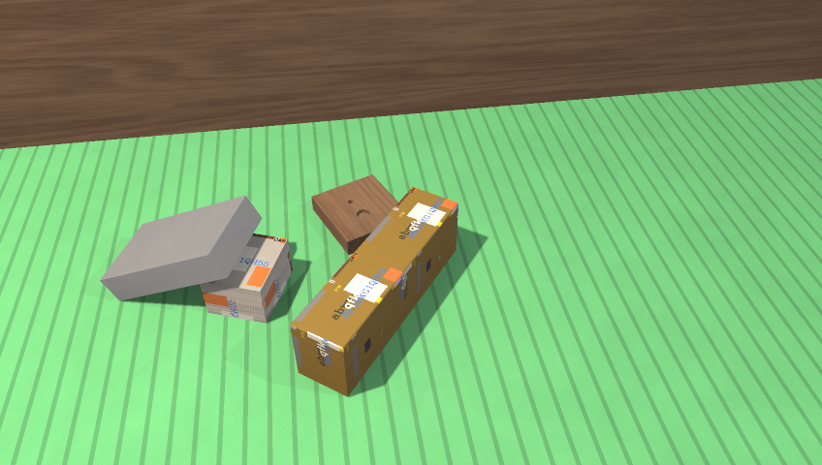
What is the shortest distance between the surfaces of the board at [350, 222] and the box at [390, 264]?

0.006 m

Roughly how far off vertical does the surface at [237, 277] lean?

90°

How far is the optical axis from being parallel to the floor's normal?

48°

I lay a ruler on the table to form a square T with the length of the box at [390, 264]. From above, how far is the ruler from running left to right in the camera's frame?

29°

